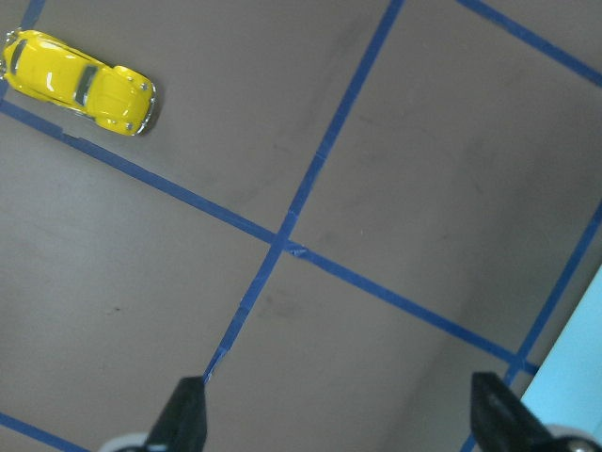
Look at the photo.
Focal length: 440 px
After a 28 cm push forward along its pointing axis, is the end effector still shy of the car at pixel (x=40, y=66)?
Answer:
Nope.
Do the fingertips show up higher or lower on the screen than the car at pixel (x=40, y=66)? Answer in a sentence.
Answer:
In the camera image, the fingertips appear lower than the car at pixel (x=40, y=66).
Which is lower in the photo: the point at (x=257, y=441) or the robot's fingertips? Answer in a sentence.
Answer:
The point at (x=257, y=441) is lower in the photo.
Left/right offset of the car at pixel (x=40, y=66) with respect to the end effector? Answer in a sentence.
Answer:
The lateral offset of the car at pixel (x=40, y=66) from the gripper fingertips is 19.6 cm to the left.
